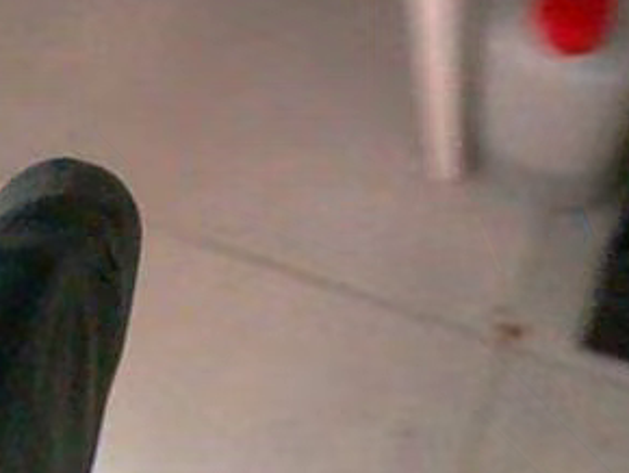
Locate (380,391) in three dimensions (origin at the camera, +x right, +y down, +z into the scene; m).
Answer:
(0.047, 0.108, 0.630)

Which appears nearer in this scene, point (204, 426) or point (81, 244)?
point (81, 244)

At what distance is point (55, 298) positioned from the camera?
7.5cm

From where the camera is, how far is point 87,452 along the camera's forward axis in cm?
8.7

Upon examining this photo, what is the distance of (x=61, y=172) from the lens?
0.096 metres

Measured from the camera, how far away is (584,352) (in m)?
0.613

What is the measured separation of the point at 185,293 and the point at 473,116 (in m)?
0.261

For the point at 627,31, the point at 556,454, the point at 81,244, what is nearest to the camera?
the point at 81,244

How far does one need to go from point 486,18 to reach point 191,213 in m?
0.318

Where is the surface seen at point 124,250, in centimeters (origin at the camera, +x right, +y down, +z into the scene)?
(-2.0, 0.1, 9.6)

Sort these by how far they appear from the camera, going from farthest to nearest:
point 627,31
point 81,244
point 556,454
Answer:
point 556,454, point 627,31, point 81,244

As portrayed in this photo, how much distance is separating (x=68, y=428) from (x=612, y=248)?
564 mm

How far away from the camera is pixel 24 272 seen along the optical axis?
0.245 ft

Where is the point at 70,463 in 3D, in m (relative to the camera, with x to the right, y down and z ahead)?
(-0.021, 0.020, 0.080)

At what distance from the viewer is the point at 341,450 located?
62.3cm

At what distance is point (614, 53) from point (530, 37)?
4.4 centimetres

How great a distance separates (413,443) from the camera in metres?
0.617

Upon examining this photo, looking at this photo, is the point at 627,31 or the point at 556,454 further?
the point at 556,454

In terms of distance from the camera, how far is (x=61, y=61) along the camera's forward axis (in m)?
0.771

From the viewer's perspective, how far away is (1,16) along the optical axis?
79.4cm

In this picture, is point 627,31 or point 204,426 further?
point 204,426

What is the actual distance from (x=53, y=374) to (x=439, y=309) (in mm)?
578
